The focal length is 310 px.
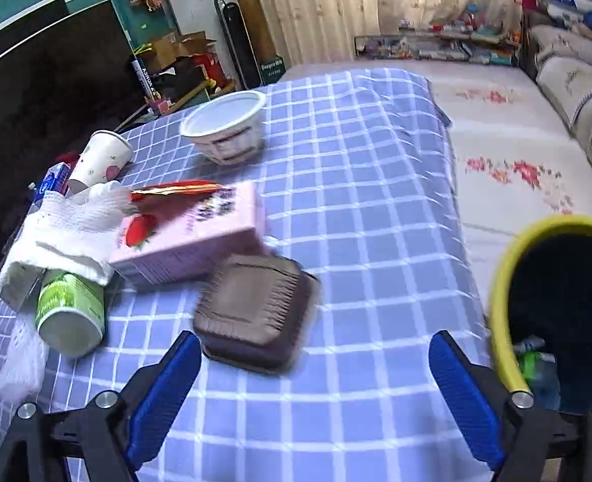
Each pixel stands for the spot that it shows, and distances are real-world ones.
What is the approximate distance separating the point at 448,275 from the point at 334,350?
84 millimetres

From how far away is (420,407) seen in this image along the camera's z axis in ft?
0.430

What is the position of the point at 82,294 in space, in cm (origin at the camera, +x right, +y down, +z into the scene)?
(-15.8, 3.8, 19.1)

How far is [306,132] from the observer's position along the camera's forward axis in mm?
323

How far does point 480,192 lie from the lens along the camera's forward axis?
0.891 meters

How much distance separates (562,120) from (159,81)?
2.358 meters

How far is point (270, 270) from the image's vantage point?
17.6 centimetres

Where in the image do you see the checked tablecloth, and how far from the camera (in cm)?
(343, 183), 25.2 cm

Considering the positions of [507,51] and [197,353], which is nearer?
[197,353]

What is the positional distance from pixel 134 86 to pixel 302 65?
4.725 feet

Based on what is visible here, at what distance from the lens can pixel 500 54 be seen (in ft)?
5.225

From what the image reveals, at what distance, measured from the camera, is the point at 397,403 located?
136 millimetres

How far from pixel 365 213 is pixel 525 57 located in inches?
92.82

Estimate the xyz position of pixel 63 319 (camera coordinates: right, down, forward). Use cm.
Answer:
(-16.5, 5.3, 17.2)

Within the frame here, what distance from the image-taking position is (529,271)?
0.246 meters

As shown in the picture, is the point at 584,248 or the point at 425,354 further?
the point at 584,248

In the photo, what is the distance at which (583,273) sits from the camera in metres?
0.229

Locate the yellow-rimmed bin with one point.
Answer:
[588, 321]

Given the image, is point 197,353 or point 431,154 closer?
point 197,353

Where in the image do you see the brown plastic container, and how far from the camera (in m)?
(256, 311), 0.159 m
